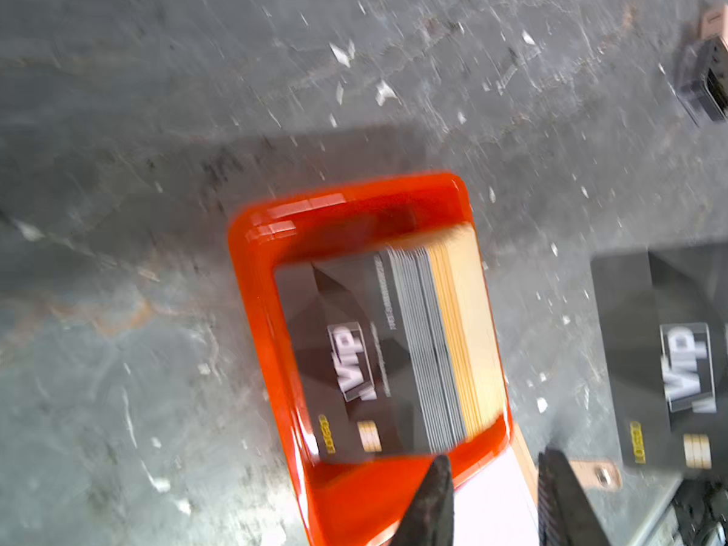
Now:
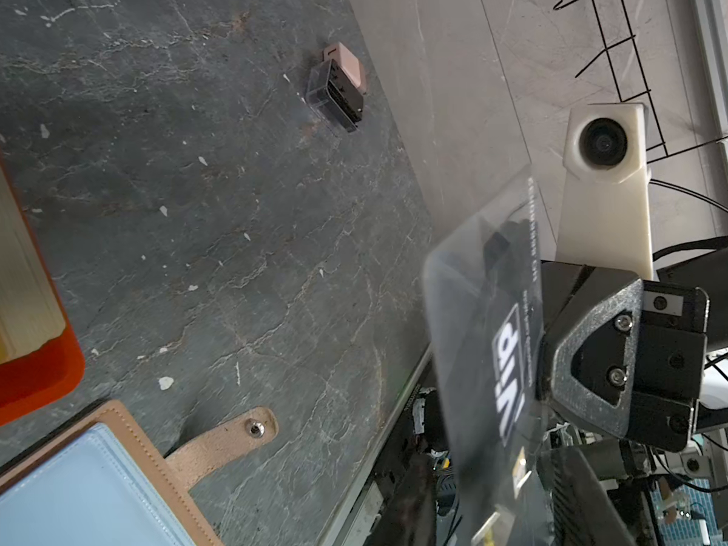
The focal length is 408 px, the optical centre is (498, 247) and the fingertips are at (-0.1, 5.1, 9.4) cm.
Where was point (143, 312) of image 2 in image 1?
[534, 345]
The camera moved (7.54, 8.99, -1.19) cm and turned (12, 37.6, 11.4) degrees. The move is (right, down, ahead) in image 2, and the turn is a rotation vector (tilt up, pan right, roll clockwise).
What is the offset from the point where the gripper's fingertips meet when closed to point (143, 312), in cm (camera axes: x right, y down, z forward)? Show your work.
In image 1: (534, 345)
Lens distortion: small
Without the rotation = (534, 345) rotated by (-12, -37.6, -11.4) degrees = (266, 490)
Shift in y = 490 - 312 = 178 px
Pixels from centre = 490 - 247 = 243 px
Depth = (focal length * move down - pixels from centre * move ahead) / shift = (408 * 8.99 - 243 * (-1.19)) / 178 = (3667.92 - (-289.17)) / 178 = 3957.09 / 178 = 22.2 cm
Right of the camera: about -19.4 cm
Down from the camera: about 3.4 cm
From the fingertips = (right, down, depth) - fingertips = (-19.4, 3.4, 22.2) - (-0.1, 5.1, 9.4) = (-19.3, -1.7, 12.8) cm
Would the fingertips close on that exact spot? no
